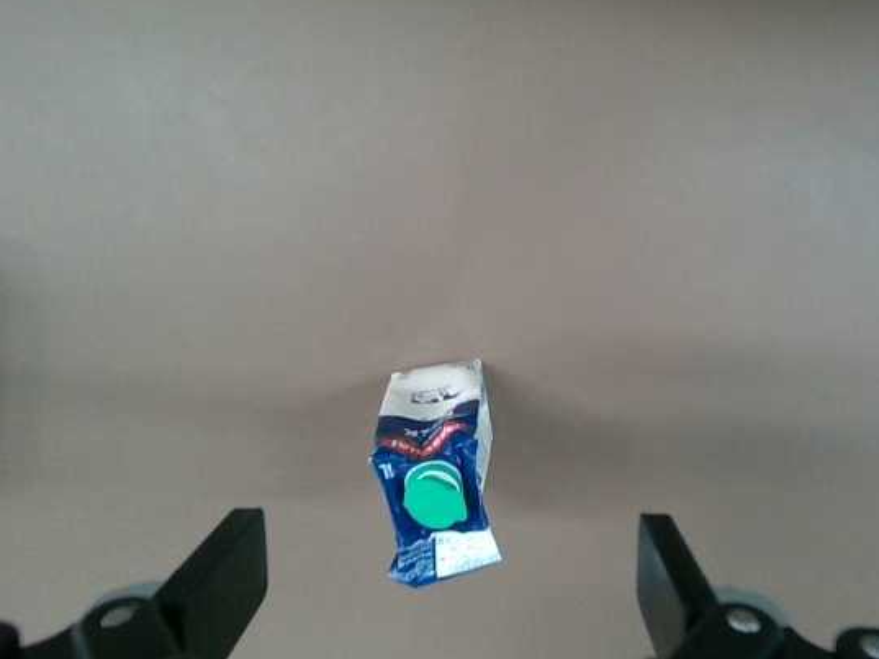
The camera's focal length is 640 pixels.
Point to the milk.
column 436, row 476
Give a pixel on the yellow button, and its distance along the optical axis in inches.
not in this picture
